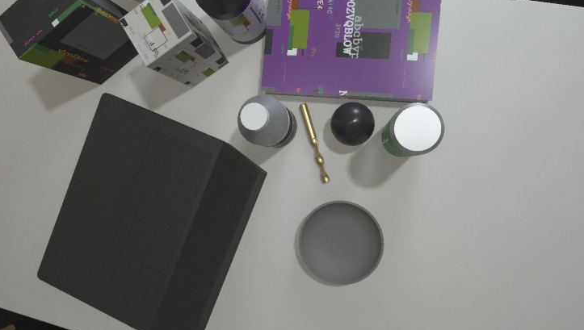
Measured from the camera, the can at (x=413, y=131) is 39.2 cm away.
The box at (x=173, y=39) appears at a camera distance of 43.6 cm.
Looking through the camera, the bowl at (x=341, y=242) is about 53.3 cm away.
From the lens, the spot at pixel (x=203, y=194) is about 55.5 cm away.
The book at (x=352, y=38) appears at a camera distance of 50.5 cm.
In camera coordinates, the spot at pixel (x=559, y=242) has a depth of 49.4 cm.
